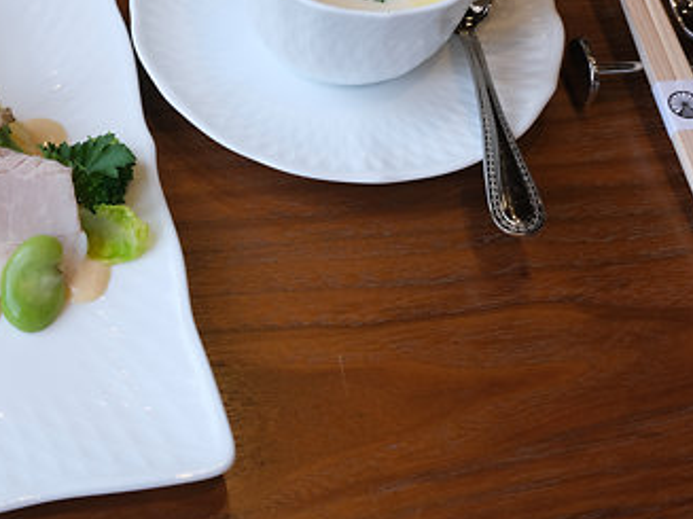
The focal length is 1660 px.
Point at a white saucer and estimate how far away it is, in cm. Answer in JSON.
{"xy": [316, 111], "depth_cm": 56.5}
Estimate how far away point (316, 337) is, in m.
0.523
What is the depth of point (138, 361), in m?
0.501
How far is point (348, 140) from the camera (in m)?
0.555
